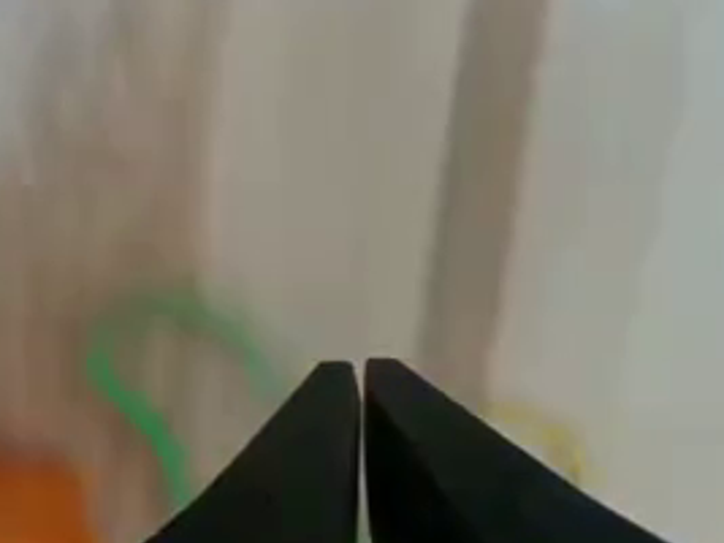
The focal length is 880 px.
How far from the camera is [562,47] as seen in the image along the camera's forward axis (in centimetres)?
16.5

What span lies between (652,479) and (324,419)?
0.120m

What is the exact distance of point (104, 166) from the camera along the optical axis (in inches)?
6.00

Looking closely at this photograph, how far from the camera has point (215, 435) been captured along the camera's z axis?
0.166m

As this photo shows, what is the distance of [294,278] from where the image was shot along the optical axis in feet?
0.536

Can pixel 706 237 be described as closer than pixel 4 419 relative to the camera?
No

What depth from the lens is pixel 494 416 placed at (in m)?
0.177

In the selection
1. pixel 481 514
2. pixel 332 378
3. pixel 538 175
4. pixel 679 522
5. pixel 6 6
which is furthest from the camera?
pixel 679 522

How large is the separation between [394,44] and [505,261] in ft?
0.151

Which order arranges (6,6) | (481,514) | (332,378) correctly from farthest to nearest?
(6,6) > (332,378) > (481,514)

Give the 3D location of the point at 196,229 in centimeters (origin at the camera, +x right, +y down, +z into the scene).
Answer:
(-3.0, -0.8, 15.8)

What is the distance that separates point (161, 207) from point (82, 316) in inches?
0.97

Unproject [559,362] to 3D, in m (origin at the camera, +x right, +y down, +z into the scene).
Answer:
(0.038, 0.018, 0.177)

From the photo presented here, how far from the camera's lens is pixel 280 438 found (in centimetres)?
8.3

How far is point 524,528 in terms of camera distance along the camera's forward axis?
67 mm

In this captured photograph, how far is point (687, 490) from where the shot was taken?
0.188 m

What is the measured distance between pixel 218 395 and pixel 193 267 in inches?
0.98

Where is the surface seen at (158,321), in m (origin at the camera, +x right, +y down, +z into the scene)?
(-0.038, 0.009, 0.160)

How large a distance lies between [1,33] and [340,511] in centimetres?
11.4

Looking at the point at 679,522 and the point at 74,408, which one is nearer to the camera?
the point at 74,408

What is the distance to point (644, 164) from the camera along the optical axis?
172 millimetres

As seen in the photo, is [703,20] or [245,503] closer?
[245,503]

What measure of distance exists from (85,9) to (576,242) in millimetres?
100
